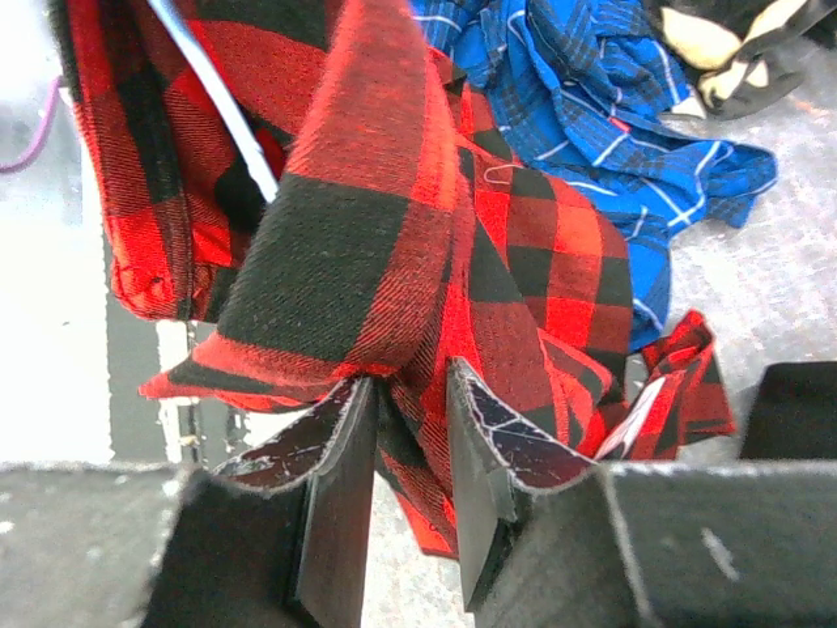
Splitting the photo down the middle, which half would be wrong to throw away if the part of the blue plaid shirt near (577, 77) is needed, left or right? right
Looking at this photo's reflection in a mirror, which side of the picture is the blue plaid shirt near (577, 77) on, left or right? left
